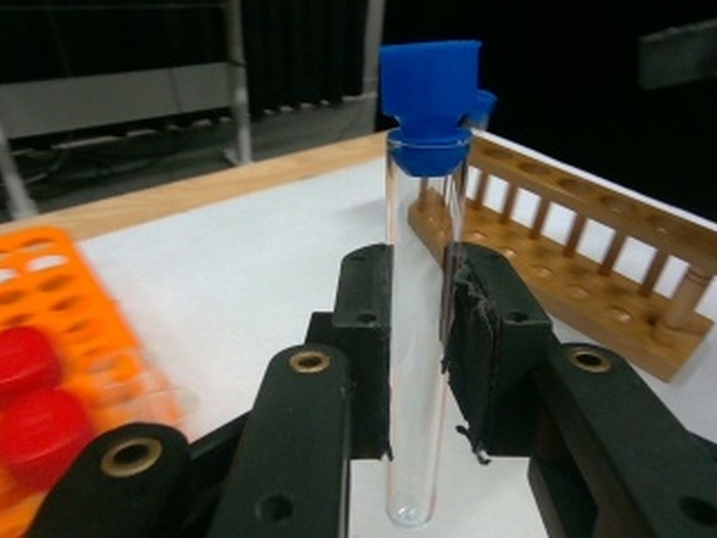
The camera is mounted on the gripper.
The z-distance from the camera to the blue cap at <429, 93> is 65 mm.
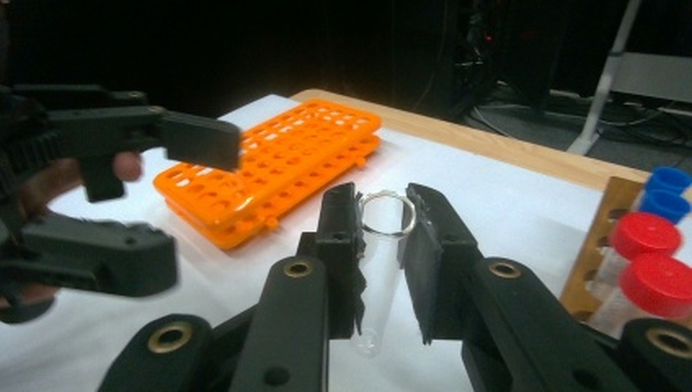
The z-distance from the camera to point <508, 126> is 1745 mm.
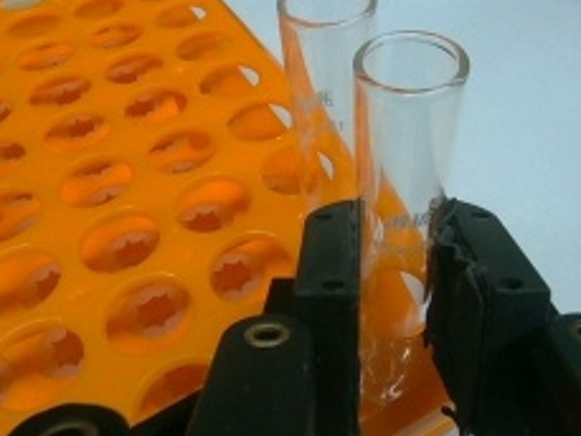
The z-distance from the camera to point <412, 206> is 75 mm.
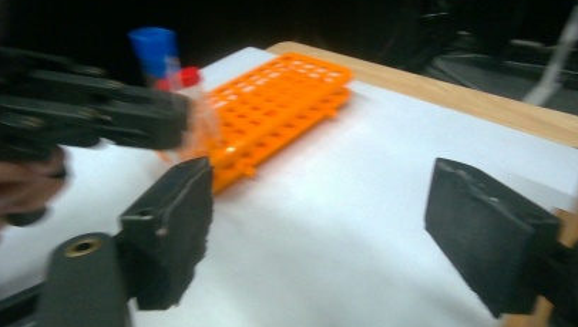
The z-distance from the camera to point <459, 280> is 229 mm.
